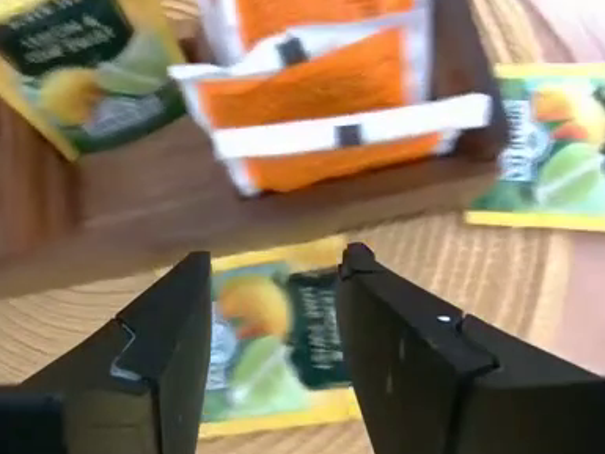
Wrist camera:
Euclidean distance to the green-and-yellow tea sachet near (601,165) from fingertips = 0.150 m
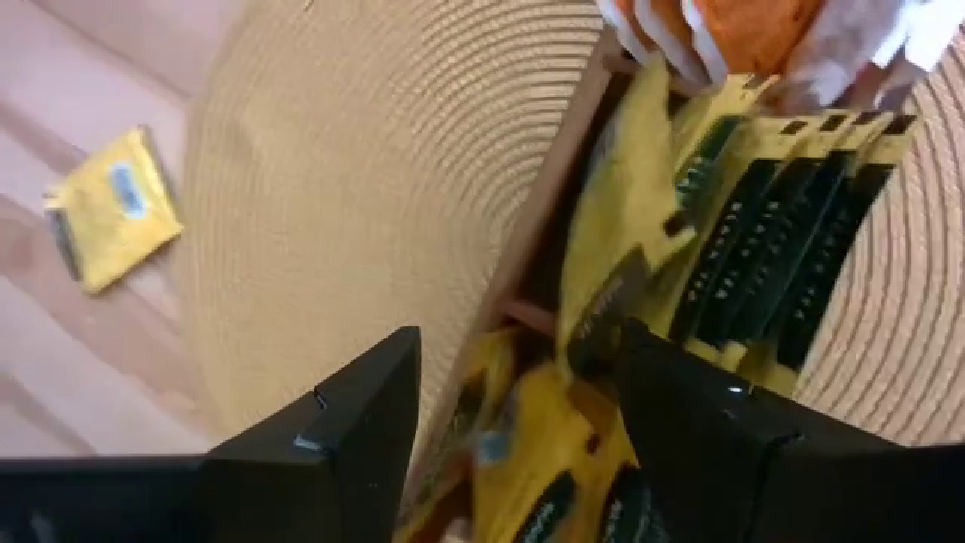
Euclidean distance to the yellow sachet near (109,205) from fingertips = 0.245 m
